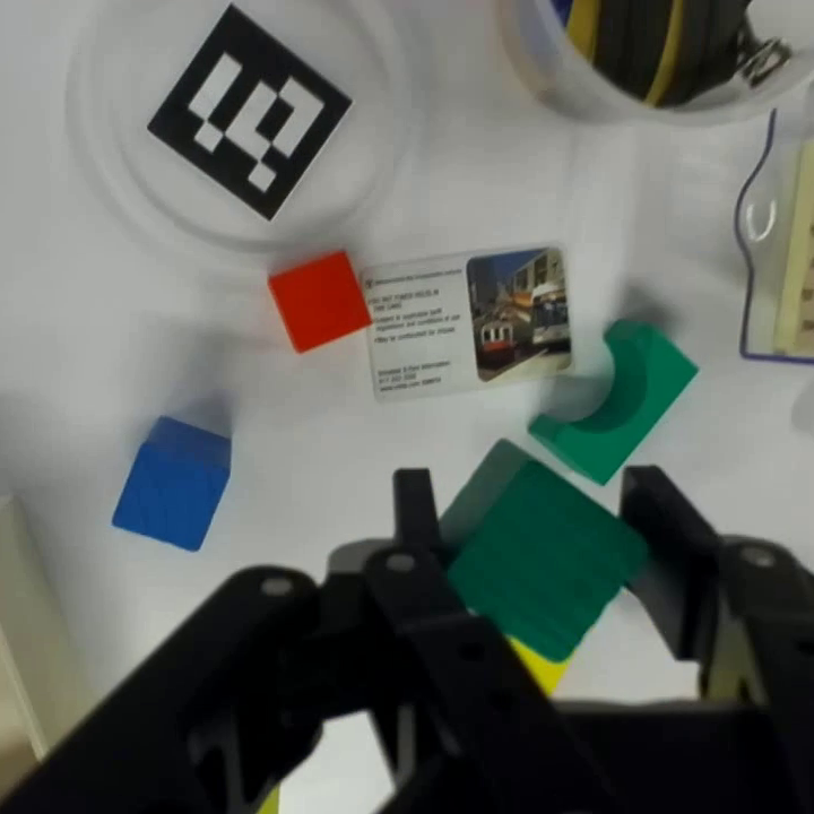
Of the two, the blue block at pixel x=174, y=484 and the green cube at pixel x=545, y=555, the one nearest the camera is the green cube.
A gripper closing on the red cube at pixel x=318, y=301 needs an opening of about 3.1 centimetres.
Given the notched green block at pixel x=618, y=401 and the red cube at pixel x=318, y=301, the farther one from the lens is the notched green block.
